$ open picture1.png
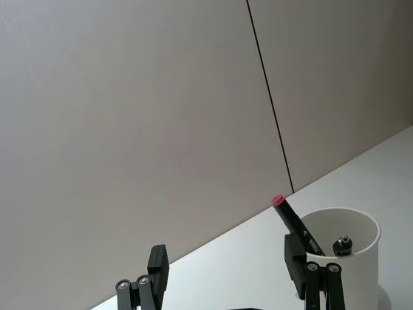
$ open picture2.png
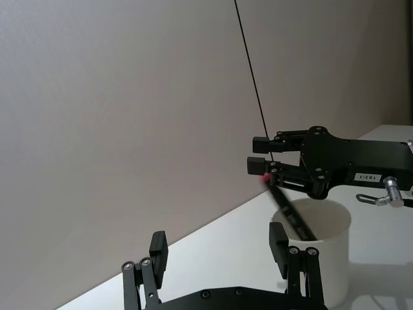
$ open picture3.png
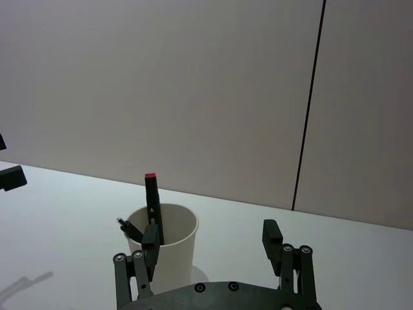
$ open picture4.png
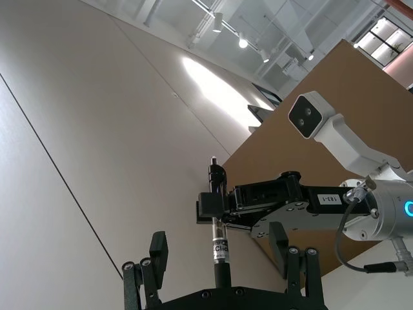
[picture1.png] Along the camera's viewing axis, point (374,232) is 278 mm out.
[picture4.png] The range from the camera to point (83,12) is 1603 mm.
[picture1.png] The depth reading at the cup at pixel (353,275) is 263 mm.
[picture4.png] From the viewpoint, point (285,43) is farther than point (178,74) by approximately 2138 mm.
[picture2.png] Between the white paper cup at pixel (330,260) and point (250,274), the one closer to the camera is the white paper cup at pixel (330,260).
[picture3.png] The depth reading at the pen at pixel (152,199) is 324 mm.
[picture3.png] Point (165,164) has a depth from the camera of 583 mm.
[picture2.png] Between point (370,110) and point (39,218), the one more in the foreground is point (39,218).
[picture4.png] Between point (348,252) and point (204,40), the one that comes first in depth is point (348,252).
